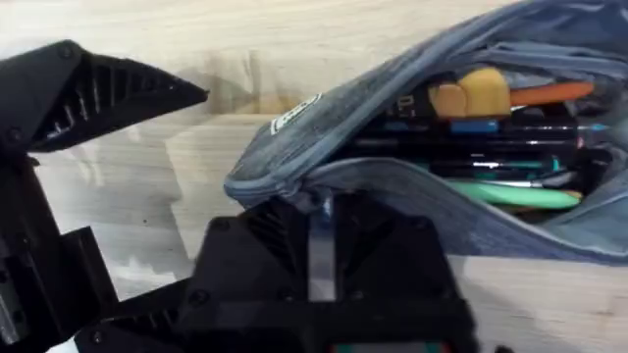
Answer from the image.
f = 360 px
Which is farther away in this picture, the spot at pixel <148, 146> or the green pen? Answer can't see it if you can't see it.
spot at pixel <148, 146>
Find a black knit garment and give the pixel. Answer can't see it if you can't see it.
can't see it
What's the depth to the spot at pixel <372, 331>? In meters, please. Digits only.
0.096
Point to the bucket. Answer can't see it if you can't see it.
can't see it
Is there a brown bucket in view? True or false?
false
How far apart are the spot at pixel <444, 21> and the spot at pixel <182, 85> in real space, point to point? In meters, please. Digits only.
0.166
